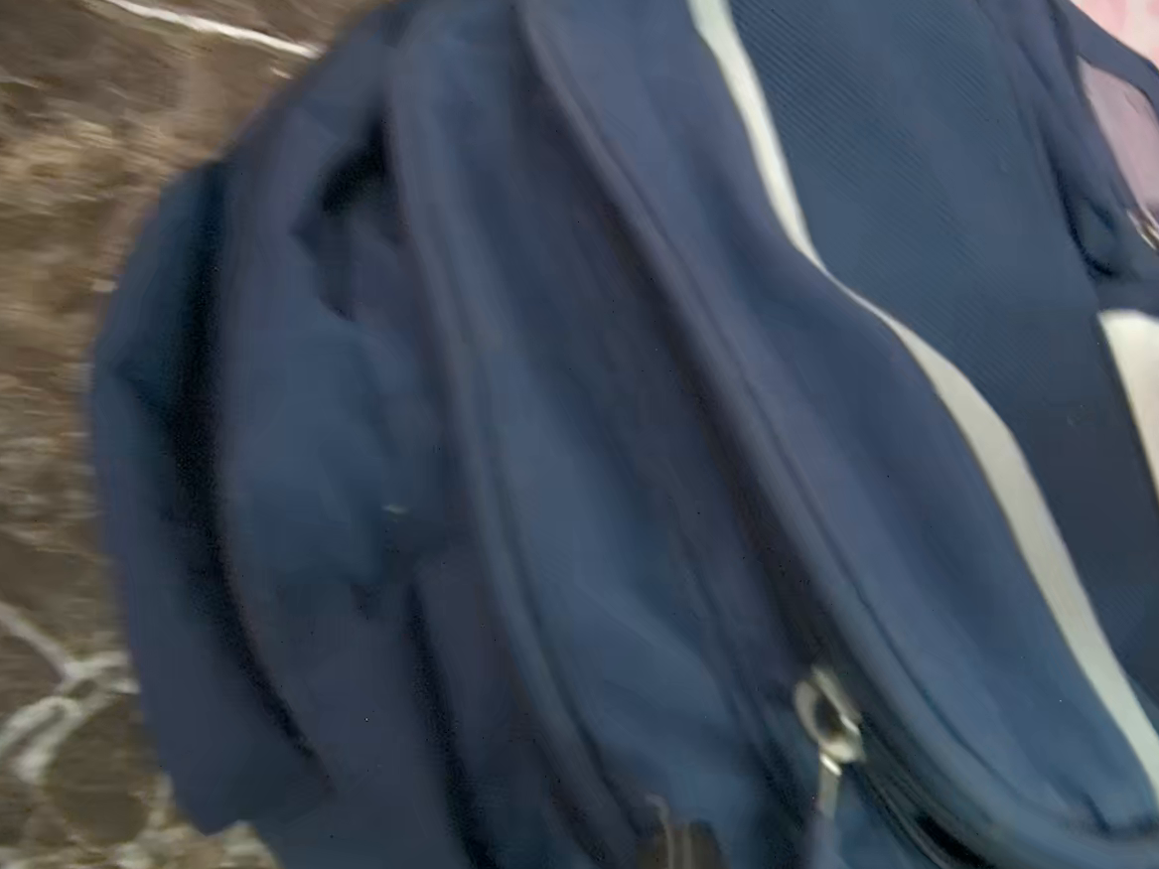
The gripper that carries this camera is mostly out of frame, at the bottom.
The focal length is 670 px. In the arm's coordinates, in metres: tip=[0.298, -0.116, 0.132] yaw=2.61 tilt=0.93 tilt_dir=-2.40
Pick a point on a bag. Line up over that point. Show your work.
Bag: at (715, 428)
Going straight down, the gripper lands at: (514, 829)
Offset right in the image ~ 0.008 m
Offset up in the image ~ 0.064 m
Image right, in the arm's axes = (cos(yaw), sin(yaw)) = (cos(2.61), sin(2.61)) = (-0.862, 0.507)
Image up, in the arm's axes = (-sin(yaw), cos(yaw)) = (-0.507, -0.862)
Move = offset right * image right + offset up * image up = 0.008 * (-0.862, 0.507) + 0.064 * (-0.507, -0.862) = (-0.039, -0.051) m
Target = tip + move = (0.298, -0.116) + (-0.039, -0.051) = (0.259, -0.167) m
Distance to move = sqrt((-0.039)**2 + (-0.051)**2) = 0.064 m
Already lined up (within 0.02 m)? 0.064 >= 0.02, so no
